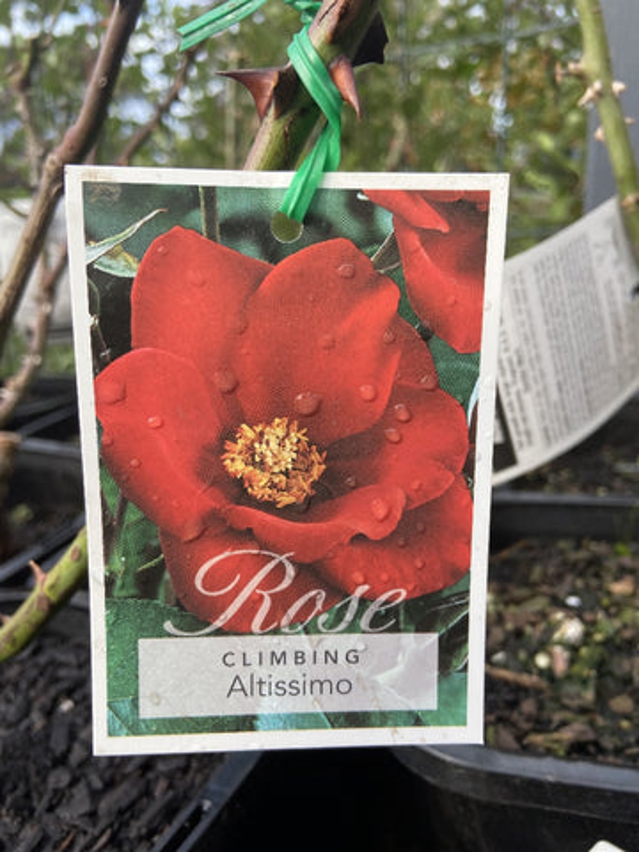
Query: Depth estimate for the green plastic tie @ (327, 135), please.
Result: 287 mm
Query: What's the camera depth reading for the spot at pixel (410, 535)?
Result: 302 mm
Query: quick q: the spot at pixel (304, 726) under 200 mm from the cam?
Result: Nope
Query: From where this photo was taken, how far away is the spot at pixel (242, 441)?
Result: 292 mm
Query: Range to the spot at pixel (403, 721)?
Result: 316 mm
